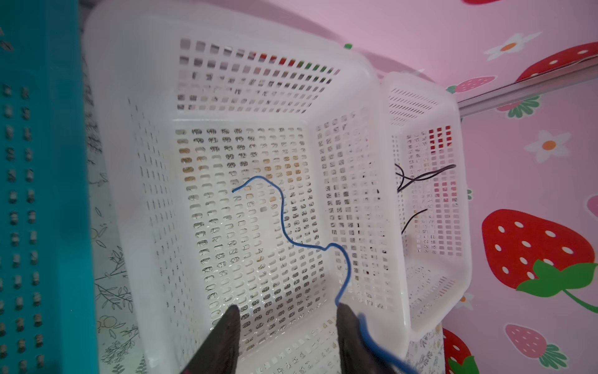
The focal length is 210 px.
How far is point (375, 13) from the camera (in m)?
0.247
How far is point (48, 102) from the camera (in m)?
0.100
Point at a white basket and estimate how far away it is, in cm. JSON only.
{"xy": [422, 107], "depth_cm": 38.9}
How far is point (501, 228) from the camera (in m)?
0.504
